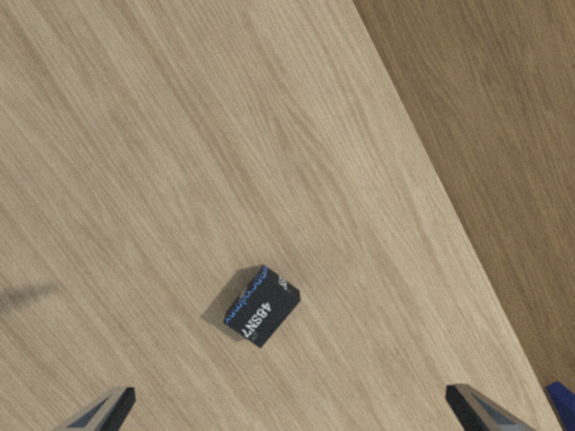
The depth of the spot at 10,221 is thirty-one centimetres.
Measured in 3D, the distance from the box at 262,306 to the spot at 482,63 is one hundred sixteen centimetres.
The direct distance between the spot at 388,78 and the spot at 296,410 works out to thirty-four centimetres.
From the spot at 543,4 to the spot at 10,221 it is one hundred forty-four centimetres.
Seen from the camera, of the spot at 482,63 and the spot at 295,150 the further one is the spot at 482,63.
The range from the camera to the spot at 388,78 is twenty-nine centimetres.
